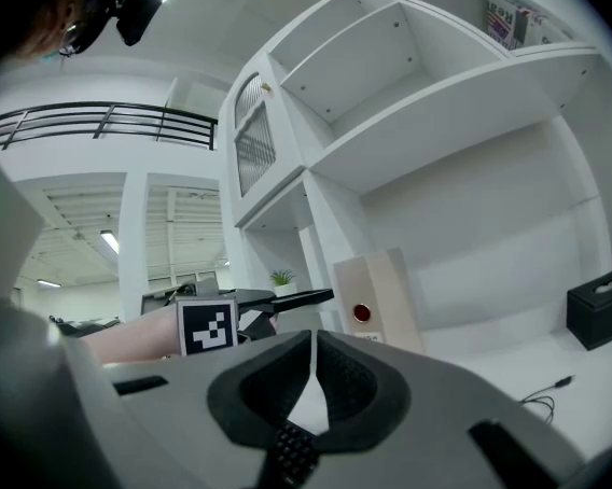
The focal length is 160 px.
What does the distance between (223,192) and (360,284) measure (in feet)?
5.820

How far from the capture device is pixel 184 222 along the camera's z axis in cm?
260.6

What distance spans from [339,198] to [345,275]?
189 mm

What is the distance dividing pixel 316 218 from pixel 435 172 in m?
0.387

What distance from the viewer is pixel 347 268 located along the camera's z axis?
0.231 m

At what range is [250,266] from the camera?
44.9 centimetres

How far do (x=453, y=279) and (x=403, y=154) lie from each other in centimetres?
34.8

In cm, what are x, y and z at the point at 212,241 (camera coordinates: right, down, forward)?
(-230.3, -8.1, 373.4)

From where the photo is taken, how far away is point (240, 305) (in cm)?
21.3

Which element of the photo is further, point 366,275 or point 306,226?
point 306,226

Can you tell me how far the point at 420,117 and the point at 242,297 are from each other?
397mm

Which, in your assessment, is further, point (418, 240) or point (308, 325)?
point (308, 325)

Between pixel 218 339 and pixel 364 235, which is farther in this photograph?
pixel 364 235

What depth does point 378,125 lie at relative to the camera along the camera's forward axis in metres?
0.209

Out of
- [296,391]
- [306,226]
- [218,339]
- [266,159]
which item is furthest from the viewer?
[306,226]

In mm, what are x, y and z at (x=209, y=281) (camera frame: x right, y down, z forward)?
(-122, 46, 186)

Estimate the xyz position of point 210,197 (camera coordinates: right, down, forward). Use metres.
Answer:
(-1.474, -0.733, 2.291)

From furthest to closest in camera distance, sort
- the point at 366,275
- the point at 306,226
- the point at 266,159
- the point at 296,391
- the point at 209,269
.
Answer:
the point at 209,269 > the point at 306,226 > the point at 266,159 > the point at 366,275 > the point at 296,391

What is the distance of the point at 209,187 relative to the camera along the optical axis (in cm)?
180.8

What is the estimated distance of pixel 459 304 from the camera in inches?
12.70

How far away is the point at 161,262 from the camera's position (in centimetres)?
359.3

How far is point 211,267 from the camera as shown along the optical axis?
4.764m

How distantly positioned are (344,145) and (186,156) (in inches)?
82.04
